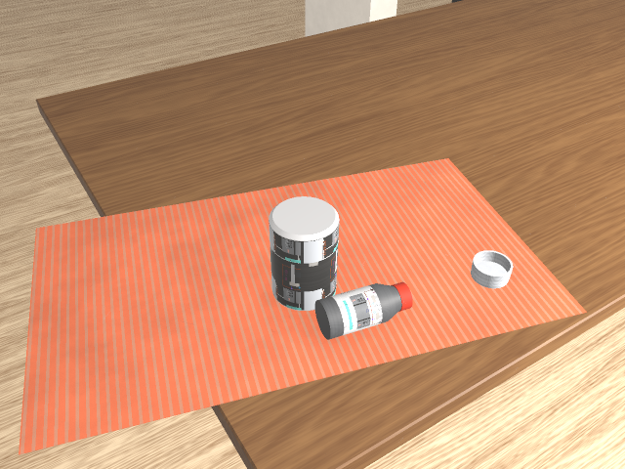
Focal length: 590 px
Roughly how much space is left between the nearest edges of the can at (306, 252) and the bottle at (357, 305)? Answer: 0.010 meters.
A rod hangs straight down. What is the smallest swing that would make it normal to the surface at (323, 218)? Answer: 0 degrees.
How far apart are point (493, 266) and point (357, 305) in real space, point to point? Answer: 0.202 meters.
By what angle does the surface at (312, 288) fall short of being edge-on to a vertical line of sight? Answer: 0 degrees.
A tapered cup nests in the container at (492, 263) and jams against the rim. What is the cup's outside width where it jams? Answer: 0.041 meters.
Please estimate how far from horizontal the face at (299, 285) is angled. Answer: 90 degrees.
